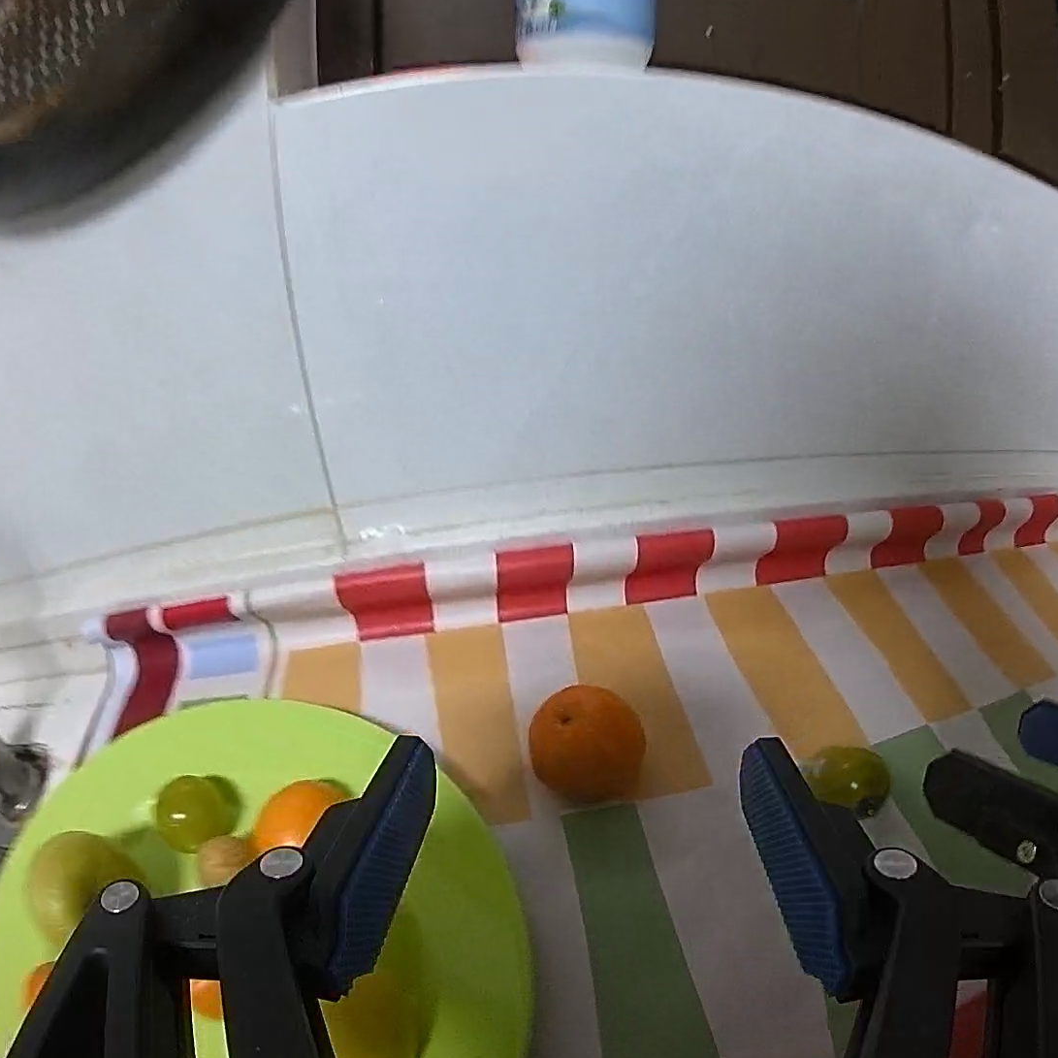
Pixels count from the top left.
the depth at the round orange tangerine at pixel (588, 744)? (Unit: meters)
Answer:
It's about 0.19 m away.
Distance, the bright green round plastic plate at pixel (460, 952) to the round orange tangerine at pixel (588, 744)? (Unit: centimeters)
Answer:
I'd say 8 cm.
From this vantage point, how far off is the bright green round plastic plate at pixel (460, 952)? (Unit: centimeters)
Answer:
Estimated at 15 cm.
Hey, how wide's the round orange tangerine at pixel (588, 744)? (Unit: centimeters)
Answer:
Best guess: 4 cm.
